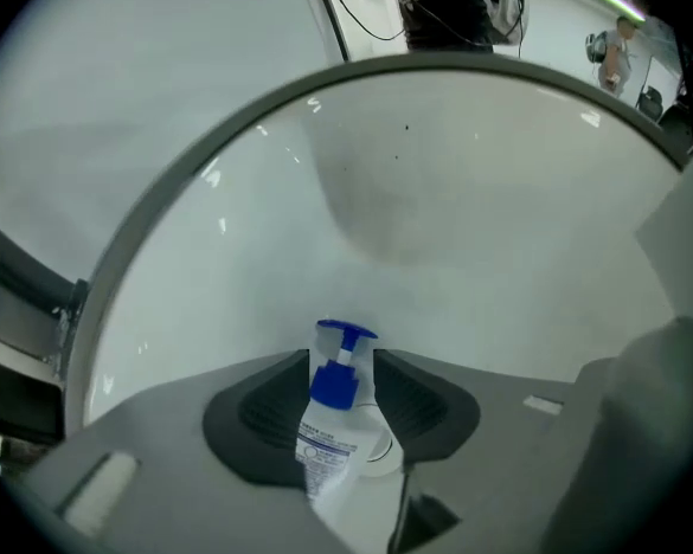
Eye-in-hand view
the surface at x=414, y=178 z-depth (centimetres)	10.4
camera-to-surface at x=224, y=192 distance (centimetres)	8.6
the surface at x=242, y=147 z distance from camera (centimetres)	8.4
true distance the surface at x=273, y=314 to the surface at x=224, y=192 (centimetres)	7.9
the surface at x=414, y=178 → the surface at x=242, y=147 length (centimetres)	11.2
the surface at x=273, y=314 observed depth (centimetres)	10.3
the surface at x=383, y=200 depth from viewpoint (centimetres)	11.2
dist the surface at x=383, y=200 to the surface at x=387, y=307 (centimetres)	7.1
